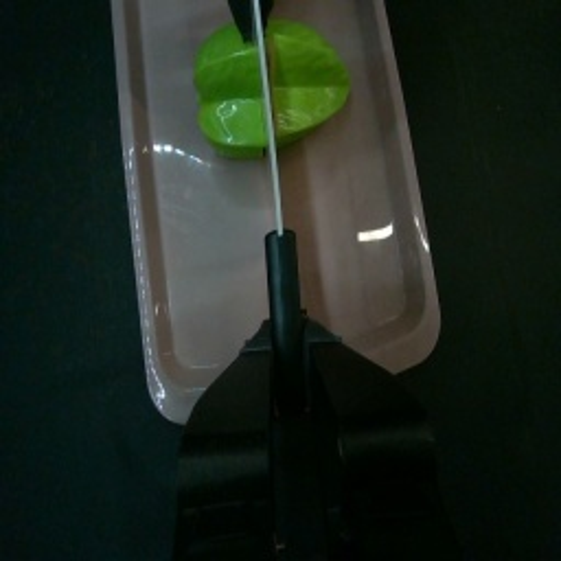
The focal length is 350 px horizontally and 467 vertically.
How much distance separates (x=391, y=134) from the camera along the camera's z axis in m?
0.18

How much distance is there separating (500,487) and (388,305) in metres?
0.09

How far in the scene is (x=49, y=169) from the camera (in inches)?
6.84

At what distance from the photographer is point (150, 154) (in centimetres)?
17.7

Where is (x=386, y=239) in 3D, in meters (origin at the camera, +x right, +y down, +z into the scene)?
(0.056, -0.017, 0.184)

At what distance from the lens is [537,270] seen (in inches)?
7.45

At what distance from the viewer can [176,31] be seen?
7.29 inches

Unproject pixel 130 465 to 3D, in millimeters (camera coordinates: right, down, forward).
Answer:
(-72, 66, 164)

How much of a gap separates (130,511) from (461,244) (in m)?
0.20

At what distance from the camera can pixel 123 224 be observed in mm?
174

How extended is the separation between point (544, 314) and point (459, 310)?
50mm

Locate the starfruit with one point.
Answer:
(312, 99)

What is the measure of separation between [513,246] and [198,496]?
19.5 cm

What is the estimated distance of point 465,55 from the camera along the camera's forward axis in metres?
0.20

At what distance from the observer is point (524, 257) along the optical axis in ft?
0.62
